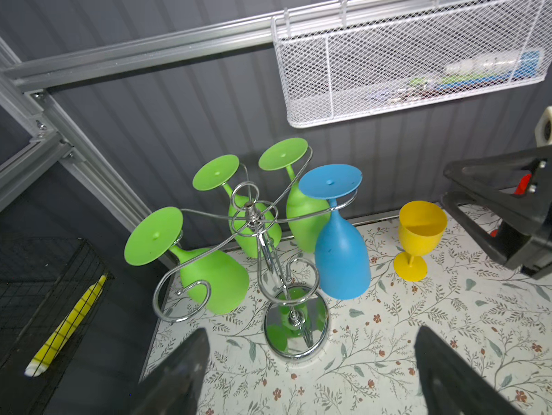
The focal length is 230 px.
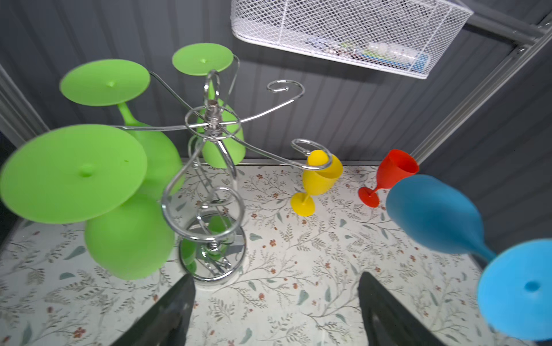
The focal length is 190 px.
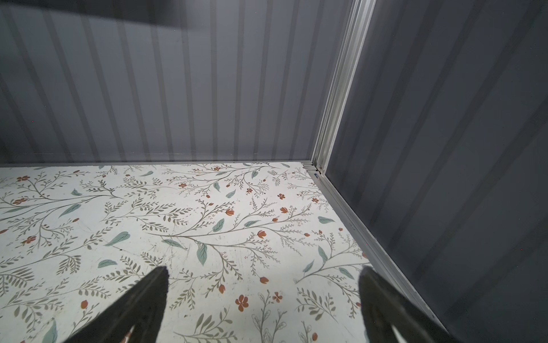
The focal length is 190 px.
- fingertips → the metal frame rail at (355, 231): 33.7 cm.
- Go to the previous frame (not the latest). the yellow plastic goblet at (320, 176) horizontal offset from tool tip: Right by 10.1 cm.
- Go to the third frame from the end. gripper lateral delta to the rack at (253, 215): Left by 6.6 cm.
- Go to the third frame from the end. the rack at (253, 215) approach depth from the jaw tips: 18.4 cm.
